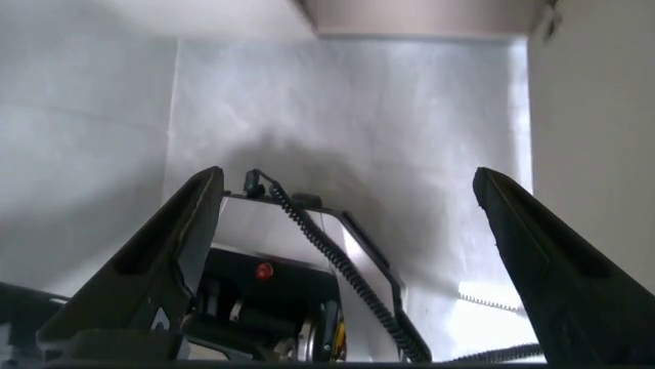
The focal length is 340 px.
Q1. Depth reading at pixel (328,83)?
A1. Maybe 78.2 cm.

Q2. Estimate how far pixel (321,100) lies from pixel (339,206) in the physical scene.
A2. Best guess: 24.9 cm.

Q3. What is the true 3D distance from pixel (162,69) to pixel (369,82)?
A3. Close to 51.8 cm.

